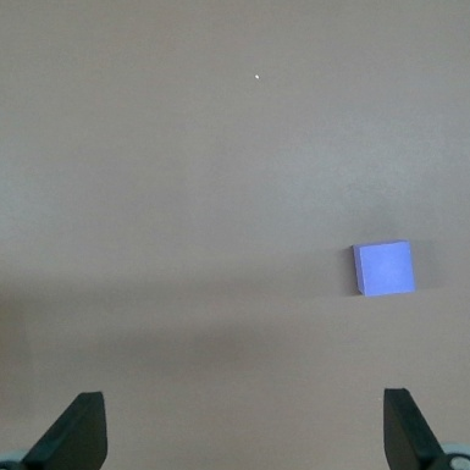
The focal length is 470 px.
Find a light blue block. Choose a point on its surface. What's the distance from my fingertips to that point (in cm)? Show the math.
Where the fingertips would meet: pixel (245, 398), depth: about 16.4 cm
Light blue block: pixel (383, 264), depth: about 56.3 cm
Ahead = object depth - fingertip depth = 56.3 - 16.4 = 39.9 cm
Right of the fingertips: about 13.9 cm
Down from the fingertips: about -1.5 cm
Distance = sqrt(ahead^2 + right^2 + down^2) = sqrt(39.9^2 + 13.9^2 + (-1.5)^2) = 42.3 cm
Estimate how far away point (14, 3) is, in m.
0.627
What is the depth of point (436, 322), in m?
0.619
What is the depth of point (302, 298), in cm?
62.3
